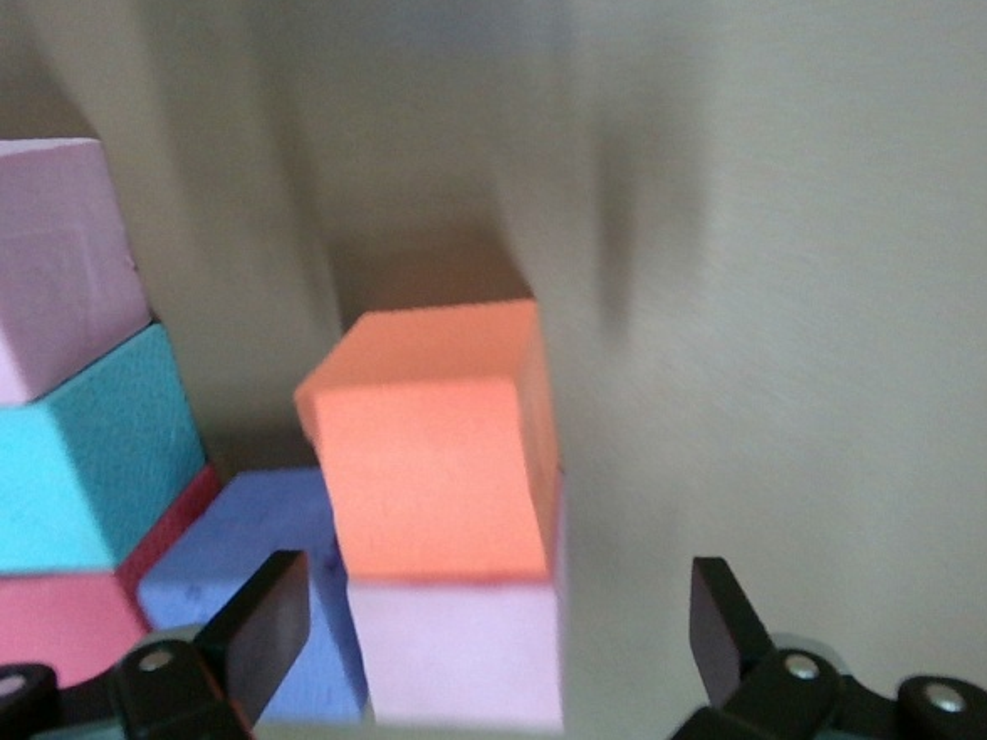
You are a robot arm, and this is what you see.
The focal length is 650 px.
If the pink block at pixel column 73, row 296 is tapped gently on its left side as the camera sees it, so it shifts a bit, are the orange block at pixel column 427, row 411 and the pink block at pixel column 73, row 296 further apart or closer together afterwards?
Closer together.
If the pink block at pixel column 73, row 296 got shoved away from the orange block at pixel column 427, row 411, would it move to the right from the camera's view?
No.
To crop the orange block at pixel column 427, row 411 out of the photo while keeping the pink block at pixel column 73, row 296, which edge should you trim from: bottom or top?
Bottom.
